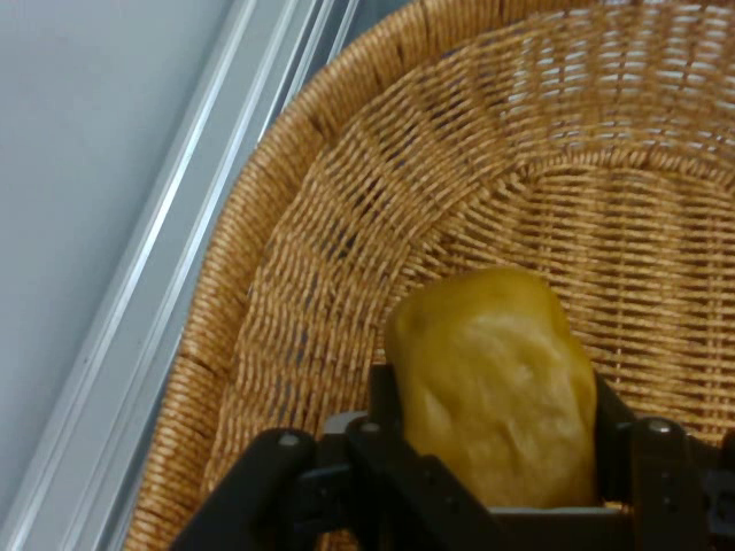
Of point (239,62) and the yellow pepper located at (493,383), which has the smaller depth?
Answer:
yellow pepper located at (493,383)
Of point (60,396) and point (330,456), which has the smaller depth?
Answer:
point (330,456)
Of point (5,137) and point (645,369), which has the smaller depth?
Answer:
point (645,369)
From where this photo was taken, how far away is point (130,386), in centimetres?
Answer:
35.4
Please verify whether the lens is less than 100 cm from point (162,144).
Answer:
Yes
